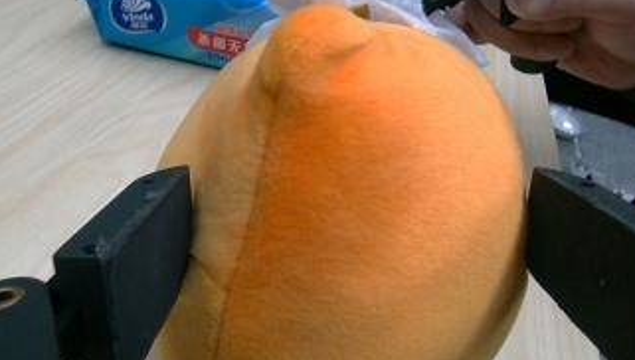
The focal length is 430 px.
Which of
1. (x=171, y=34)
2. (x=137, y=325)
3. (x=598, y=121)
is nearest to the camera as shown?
(x=137, y=325)

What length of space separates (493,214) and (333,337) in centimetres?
3.8

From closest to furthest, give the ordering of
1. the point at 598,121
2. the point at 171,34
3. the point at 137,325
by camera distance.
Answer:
the point at 137,325 → the point at 171,34 → the point at 598,121

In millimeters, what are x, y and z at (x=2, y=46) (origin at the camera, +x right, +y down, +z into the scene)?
(-195, -83, 262)

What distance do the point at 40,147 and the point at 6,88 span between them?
56mm

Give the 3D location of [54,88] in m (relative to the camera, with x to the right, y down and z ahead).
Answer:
(-0.151, -0.053, 0.244)

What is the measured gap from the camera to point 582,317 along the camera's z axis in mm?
78

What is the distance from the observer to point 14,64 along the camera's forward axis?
25.2cm

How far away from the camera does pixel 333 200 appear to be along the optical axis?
0.076 metres

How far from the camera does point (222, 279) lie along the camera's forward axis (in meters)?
0.080

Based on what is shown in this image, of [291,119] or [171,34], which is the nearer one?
[291,119]

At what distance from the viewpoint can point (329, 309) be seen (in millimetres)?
74

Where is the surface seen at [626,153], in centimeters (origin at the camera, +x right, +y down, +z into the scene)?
(110.0, -9.5, 150.8)

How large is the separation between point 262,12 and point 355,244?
8.19 inches

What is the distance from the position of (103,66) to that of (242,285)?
9.49 inches

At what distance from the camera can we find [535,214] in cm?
9.0

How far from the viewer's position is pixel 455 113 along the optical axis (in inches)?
3.19

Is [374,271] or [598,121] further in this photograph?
[598,121]

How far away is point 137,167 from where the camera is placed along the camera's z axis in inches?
8.40

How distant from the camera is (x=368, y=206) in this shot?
0.075m

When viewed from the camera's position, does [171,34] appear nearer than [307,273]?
No

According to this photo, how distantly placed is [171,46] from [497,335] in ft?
0.828
